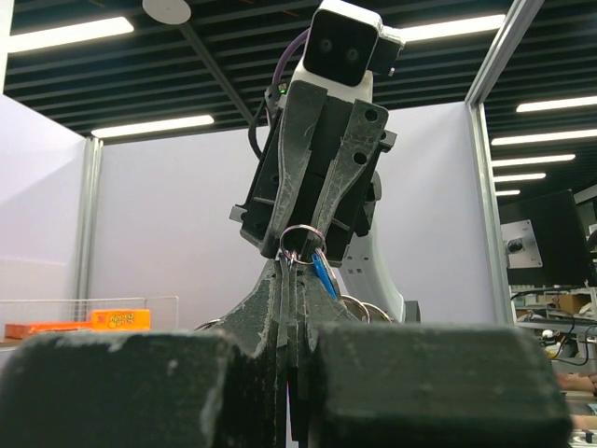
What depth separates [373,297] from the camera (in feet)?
1.429

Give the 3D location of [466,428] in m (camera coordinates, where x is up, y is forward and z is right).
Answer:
(-0.017, 0.030, 0.014)

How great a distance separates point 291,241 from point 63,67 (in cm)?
285.0

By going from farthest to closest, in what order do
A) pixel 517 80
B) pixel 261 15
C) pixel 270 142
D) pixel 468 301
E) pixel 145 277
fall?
pixel 517 80 > pixel 261 15 > pixel 145 277 > pixel 468 301 > pixel 270 142

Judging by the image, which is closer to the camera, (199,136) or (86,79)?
(199,136)

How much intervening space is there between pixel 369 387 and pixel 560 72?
347.9 centimetres

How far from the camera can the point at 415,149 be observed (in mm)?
862

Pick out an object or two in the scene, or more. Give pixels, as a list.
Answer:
- small silvery keyring (303,245)

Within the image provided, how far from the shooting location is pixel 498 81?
2.770 m

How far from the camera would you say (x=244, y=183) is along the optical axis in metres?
0.917

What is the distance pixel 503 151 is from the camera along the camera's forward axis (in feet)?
13.525

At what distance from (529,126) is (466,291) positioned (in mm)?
3520

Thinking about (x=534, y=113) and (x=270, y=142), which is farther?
(x=534, y=113)

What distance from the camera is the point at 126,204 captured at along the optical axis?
3.146ft

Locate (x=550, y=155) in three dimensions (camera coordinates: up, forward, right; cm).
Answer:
(81.5, 418.6, 290.5)

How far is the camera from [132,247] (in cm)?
93.3

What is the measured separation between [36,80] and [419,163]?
8.823 ft

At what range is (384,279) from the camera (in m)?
0.437
